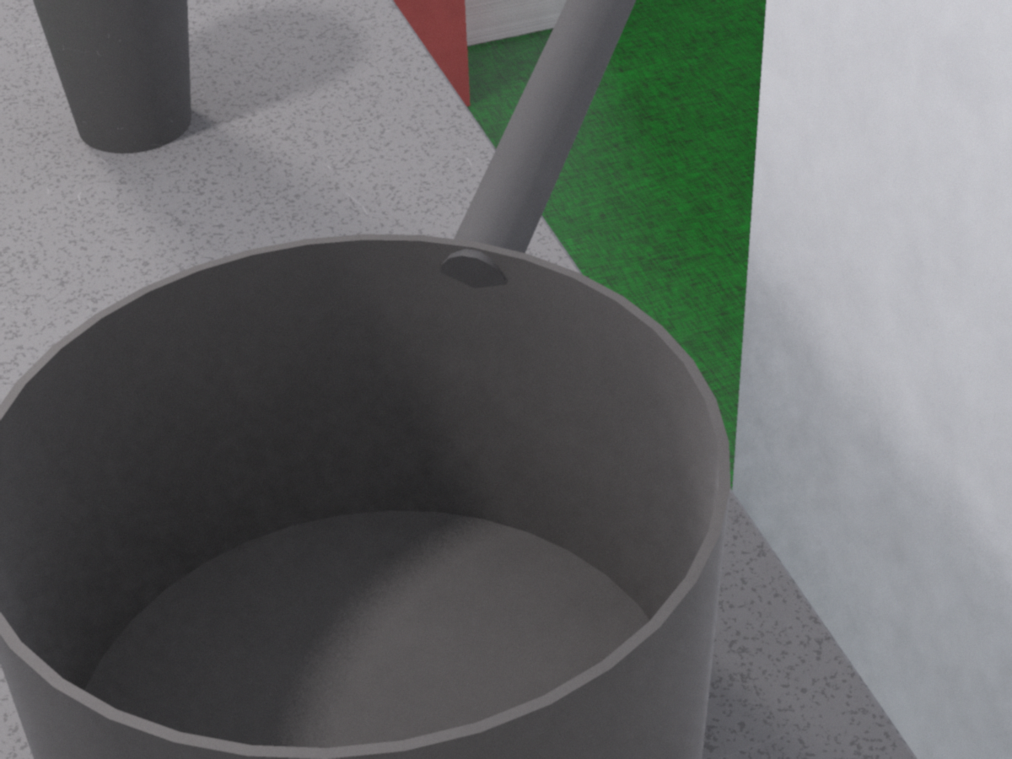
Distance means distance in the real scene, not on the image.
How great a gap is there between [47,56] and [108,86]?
0.111 m

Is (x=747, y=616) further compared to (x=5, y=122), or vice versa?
(x=5, y=122)

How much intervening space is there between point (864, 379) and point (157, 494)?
670 mm

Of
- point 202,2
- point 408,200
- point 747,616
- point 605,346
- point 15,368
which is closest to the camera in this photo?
point 605,346

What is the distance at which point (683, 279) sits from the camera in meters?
2.083

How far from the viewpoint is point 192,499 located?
0.588 meters

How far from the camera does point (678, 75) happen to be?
243.1 centimetres

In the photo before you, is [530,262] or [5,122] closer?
[530,262]

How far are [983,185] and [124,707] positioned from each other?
0.582m

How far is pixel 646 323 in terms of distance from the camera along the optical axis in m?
0.517

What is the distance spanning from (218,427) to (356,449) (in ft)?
0.161

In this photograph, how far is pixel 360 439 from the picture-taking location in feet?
1.972

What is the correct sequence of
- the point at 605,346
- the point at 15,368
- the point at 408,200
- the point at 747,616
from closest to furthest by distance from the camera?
the point at 605,346 < the point at 747,616 < the point at 15,368 < the point at 408,200

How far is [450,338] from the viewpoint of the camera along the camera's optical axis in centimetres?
57.2

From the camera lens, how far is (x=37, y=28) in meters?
0.898

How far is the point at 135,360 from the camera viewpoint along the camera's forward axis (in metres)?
0.543

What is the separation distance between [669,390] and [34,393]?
17.8cm

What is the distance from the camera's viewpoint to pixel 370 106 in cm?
83.2

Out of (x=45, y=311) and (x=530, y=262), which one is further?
(x=45, y=311)

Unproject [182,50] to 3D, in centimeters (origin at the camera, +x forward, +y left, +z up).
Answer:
(79.3, 14.1, 14.3)

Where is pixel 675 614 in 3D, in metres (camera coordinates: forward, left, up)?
(0.435, -0.041, -0.056)

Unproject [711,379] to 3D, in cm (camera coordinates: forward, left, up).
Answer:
(194.6, -21.9, 0.0)

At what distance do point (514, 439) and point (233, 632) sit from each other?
0.109 metres
